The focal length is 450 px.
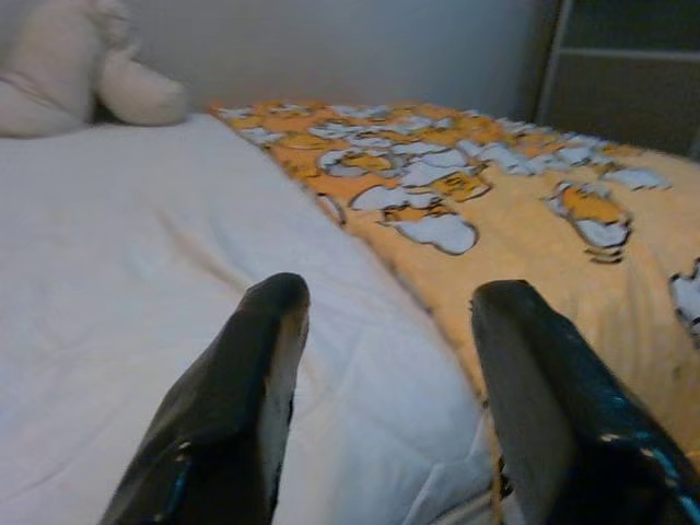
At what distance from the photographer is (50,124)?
0.954 meters

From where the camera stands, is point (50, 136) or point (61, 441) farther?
point (50, 136)

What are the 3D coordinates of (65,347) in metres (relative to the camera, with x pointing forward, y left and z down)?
(0.362, 0.237, 0.068)

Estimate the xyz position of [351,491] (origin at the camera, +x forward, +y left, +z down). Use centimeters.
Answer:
(31.4, 0.2, 16.0)

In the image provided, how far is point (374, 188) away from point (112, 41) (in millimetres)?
786

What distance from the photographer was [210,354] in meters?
0.070

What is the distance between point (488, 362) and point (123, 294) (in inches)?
16.63

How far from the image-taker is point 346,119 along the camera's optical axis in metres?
1.217

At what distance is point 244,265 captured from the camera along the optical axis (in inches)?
19.58

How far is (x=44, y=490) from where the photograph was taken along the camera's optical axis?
0.880ft

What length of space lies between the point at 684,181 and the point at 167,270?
0.904 meters

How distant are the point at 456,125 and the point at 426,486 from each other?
104.9 cm

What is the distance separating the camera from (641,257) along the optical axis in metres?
0.524

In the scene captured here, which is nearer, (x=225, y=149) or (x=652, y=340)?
(x=652, y=340)

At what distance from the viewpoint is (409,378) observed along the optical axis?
1.245 ft

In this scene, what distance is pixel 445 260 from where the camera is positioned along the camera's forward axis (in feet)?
1.659
